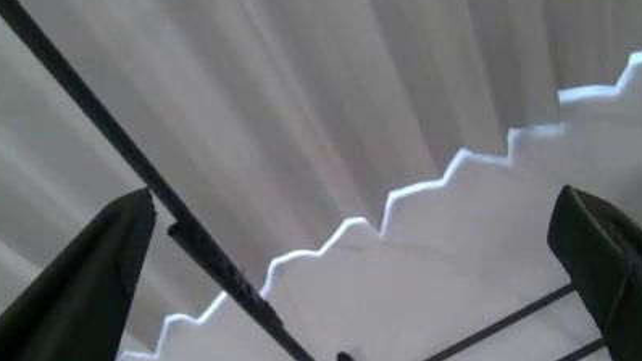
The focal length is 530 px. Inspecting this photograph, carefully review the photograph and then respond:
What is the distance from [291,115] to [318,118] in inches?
2.84

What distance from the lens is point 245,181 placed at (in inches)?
53.76

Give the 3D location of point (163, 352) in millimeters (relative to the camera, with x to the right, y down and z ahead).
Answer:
(-466, 509, 1508)

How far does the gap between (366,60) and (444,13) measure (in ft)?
0.68

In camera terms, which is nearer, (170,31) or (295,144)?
(170,31)

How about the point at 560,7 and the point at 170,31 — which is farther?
the point at 560,7

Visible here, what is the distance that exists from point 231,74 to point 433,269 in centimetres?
69.4

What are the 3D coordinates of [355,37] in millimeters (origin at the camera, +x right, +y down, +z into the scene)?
(79, -326, 1232)

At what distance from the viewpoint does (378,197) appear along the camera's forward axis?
1.53m

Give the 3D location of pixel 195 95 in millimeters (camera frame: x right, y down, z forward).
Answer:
(-282, -189, 1192)

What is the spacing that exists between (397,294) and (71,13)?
0.97 meters

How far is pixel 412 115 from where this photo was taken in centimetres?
140.2

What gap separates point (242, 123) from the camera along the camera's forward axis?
4.160ft

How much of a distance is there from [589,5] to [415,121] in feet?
1.71

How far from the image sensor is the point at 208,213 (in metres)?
1.38

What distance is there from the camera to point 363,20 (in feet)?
3.98

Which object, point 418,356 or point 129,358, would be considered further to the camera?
point 129,358

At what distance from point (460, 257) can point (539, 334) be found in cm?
28.4

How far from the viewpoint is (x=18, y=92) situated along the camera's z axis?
3.462 feet

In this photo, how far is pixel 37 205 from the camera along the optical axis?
1.20 metres

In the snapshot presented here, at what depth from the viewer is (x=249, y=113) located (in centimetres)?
125.6
